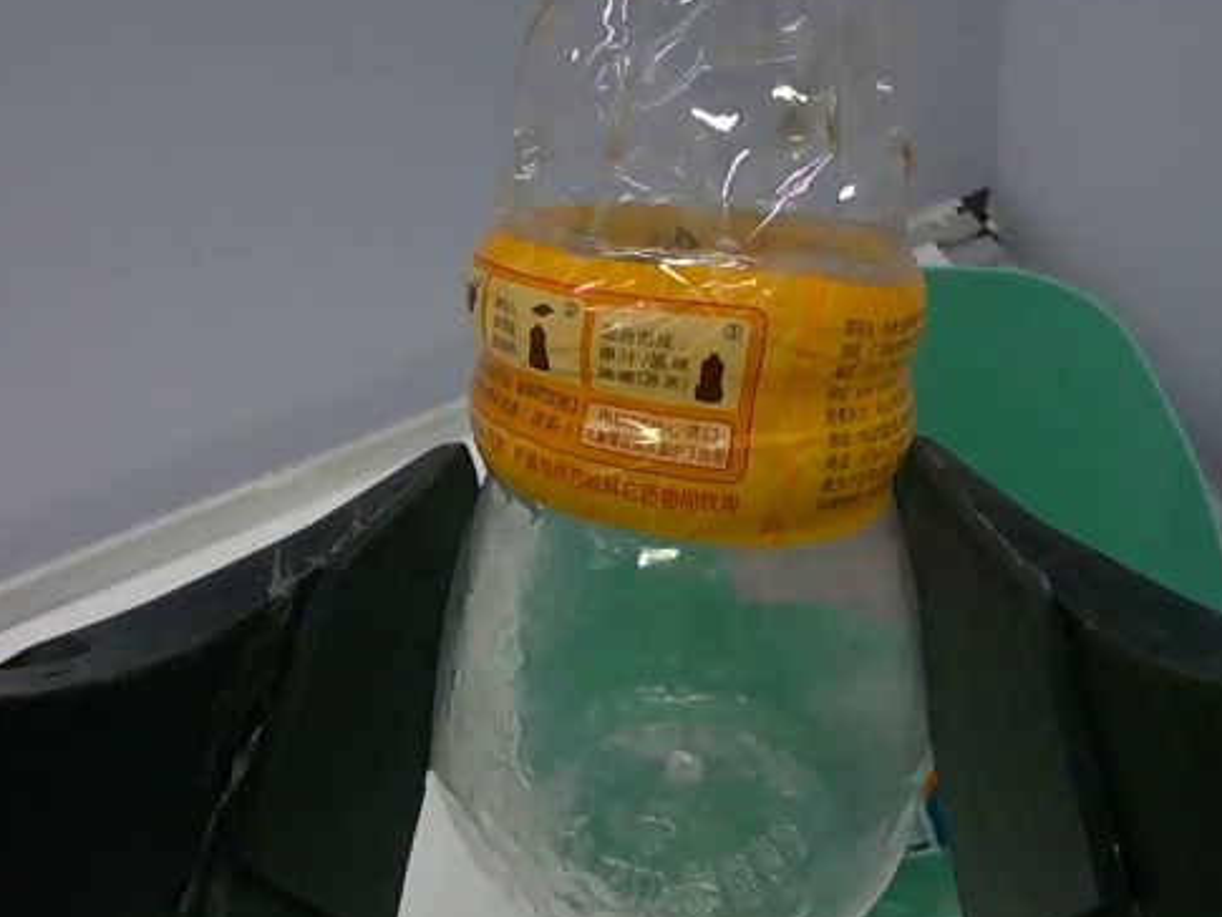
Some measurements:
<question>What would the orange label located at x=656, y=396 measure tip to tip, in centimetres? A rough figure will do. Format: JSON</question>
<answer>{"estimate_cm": 5}</answer>
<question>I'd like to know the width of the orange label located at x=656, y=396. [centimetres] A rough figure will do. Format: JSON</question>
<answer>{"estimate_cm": 3}</answer>
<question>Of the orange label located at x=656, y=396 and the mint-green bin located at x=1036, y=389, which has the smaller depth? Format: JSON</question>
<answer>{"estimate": "orange label"}</answer>
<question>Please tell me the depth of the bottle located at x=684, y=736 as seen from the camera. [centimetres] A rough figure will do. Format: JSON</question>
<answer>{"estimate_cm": 12}</answer>
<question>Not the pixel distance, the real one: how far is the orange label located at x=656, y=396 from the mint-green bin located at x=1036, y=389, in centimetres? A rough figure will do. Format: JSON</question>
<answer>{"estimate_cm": 29}</answer>
